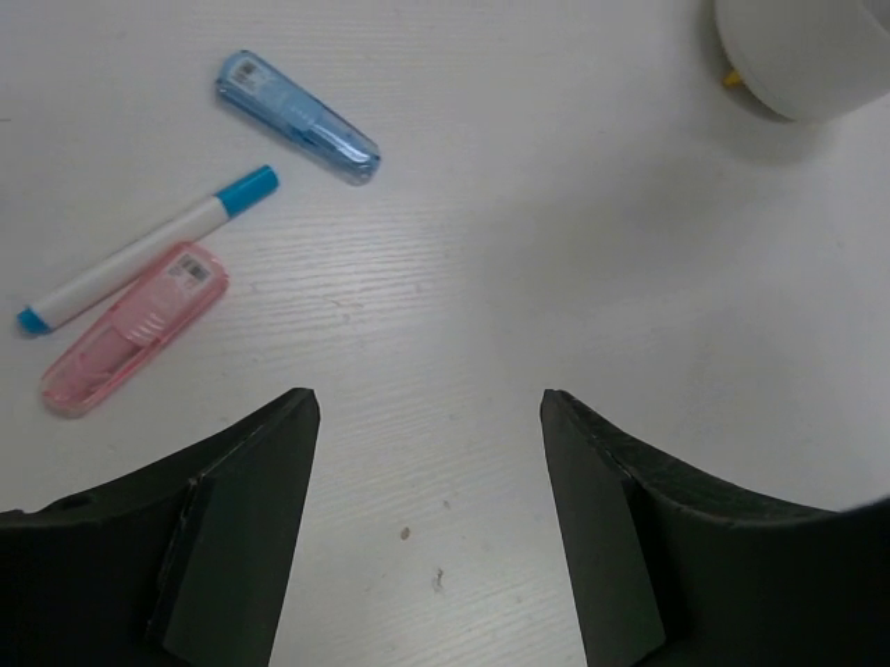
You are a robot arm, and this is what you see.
<question>The white container at pixel x=811, y=56 is fixed in place; which horizontal direction should the blue cap at pixel x=257, y=184 be shifted to reach it?</question>
<answer>right</answer>
<question>Vertical direction only, in the image: which way is the white container at pixel x=811, y=56 from the blue cap at pixel x=257, y=184, up or down?</question>
<answer>up</answer>
